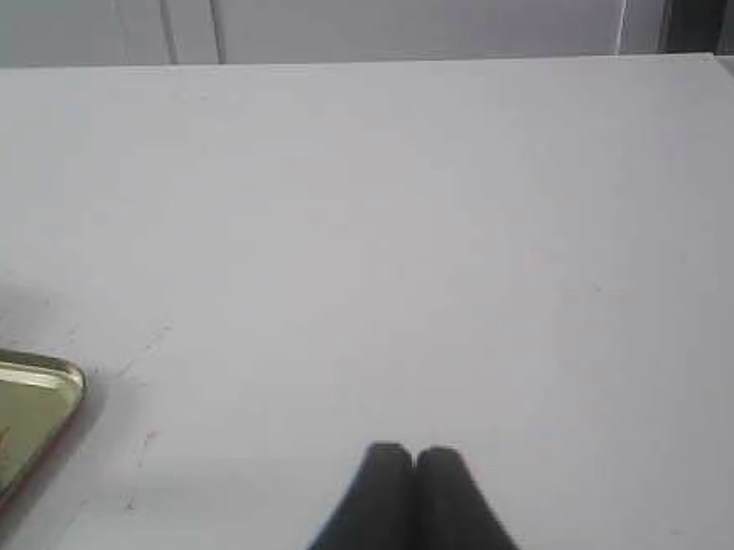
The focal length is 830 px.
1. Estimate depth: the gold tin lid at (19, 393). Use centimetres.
38.8
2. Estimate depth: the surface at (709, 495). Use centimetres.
31.6
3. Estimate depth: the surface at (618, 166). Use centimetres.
53.8
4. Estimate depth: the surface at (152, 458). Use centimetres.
35.3
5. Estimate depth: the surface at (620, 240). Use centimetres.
46.7
